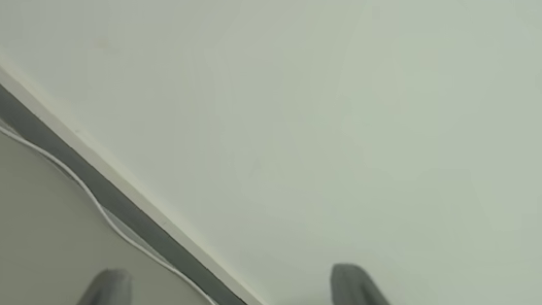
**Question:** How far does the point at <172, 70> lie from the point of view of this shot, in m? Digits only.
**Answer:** 0.73

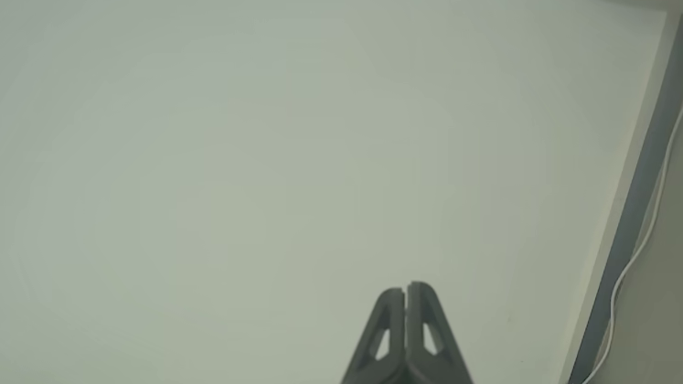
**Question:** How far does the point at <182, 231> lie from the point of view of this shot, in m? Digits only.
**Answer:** 0.78

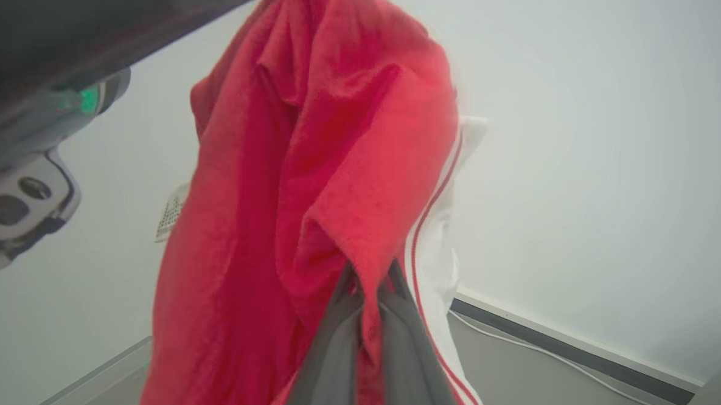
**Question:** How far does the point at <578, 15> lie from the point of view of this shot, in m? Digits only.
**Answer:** 0.45

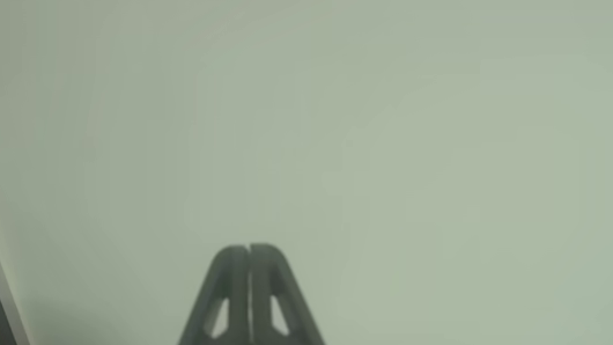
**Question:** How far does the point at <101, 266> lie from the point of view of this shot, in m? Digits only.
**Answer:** 0.84

